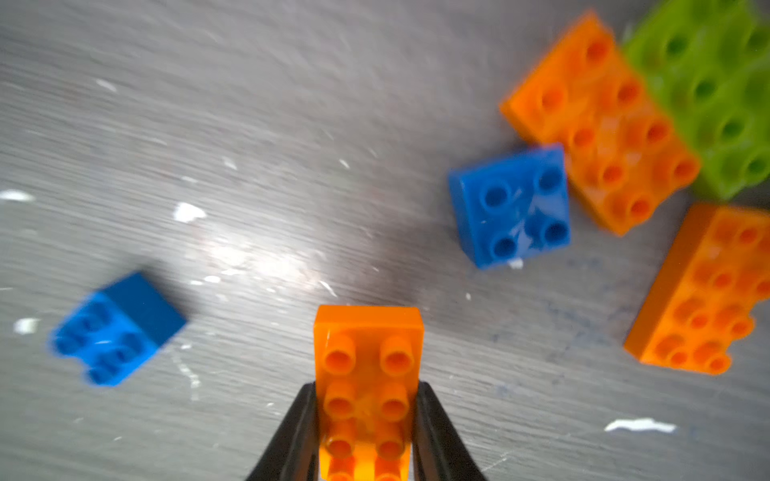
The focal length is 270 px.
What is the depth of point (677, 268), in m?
0.104
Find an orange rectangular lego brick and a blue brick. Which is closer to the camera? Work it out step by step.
Orange rectangular lego brick: at (584, 104), depth ≈ 8.3 cm
Blue brick: at (118, 328), depth ≈ 10.5 cm
Depths: 8.3 < 10.5
Answer: orange rectangular lego brick
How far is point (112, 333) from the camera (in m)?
0.106
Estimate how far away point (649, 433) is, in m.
0.132
